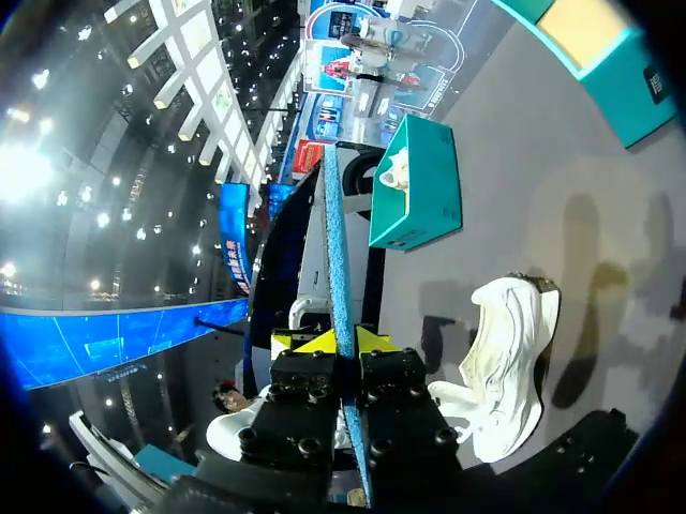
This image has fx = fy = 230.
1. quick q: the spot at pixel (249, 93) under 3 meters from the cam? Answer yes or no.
No
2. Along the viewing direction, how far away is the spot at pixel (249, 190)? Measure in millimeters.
6999 millimeters
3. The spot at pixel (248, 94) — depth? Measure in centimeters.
660.1 centimeters
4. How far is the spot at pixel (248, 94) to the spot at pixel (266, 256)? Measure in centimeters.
760.2 centimeters
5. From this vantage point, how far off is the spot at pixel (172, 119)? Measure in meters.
3.819 meters
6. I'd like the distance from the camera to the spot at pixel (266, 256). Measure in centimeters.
271.4 centimeters
